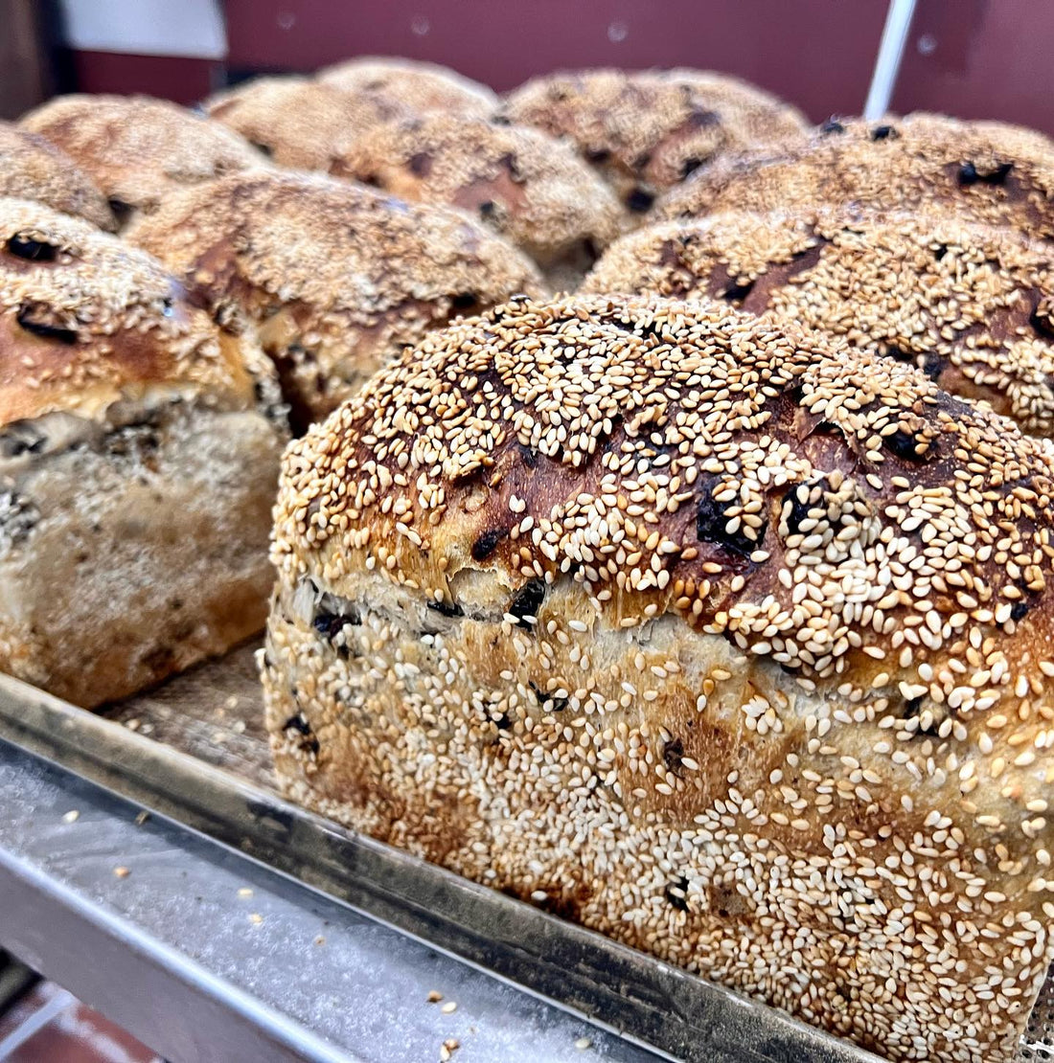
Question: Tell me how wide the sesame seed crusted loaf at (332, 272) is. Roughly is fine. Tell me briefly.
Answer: Maybe 10 centimetres.

